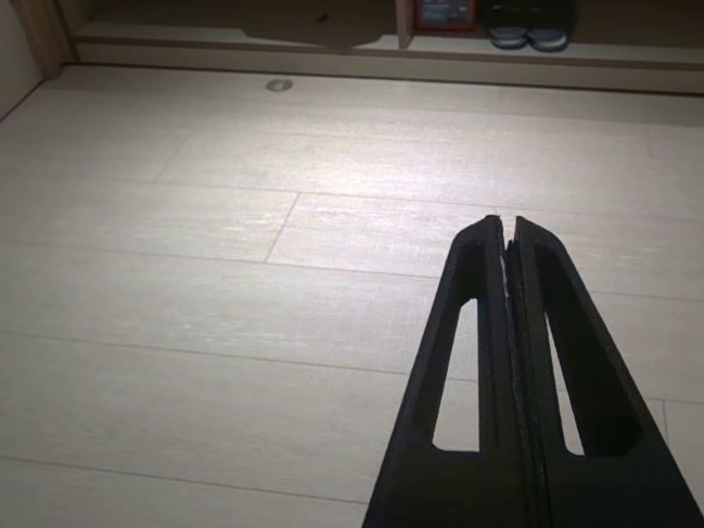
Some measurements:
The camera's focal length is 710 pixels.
The camera is separated from the surface at [150, 313] by 111 cm.
Judging by eye, the surface at [52, 4] is 169 cm from the camera.
The camera's distance to the surface at [189, 56] comes out to 169 cm.
The image puts the surface at [73, 258] at a depth of 124 cm.
The camera depth at the surface at [626, 112] is 142 cm.
The camera's distance to the surface at [674, 349] comes out to 94 cm.
The range from the camera to the surface at [343, 424] is 92 cm.
From the surface at [626, 112] to the surface at [150, 313] it is 101 cm.
